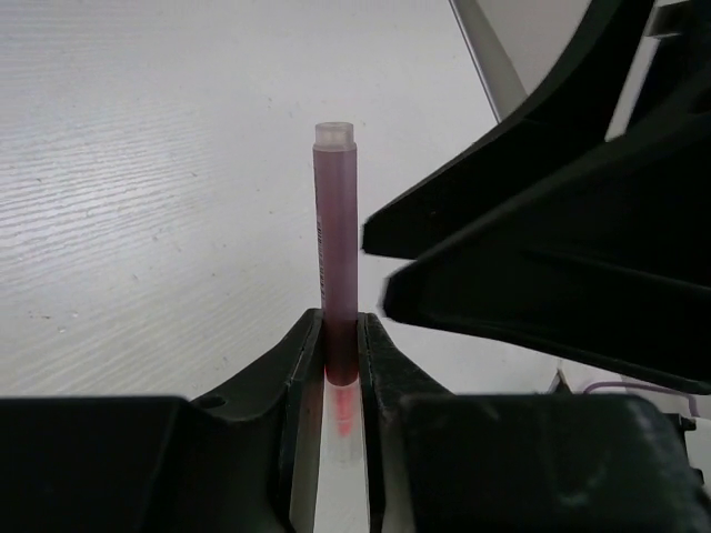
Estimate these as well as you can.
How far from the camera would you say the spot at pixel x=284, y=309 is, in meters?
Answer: Depth: 0.294m.
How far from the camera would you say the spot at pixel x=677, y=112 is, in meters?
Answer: Depth: 0.084m.
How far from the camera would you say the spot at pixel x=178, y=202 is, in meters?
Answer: Depth: 0.256m.
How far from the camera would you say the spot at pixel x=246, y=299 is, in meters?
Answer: Depth: 0.274m.
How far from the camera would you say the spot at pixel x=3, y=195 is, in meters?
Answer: Depth: 0.198m.
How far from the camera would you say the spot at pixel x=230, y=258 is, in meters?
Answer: Depth: 0.273m.
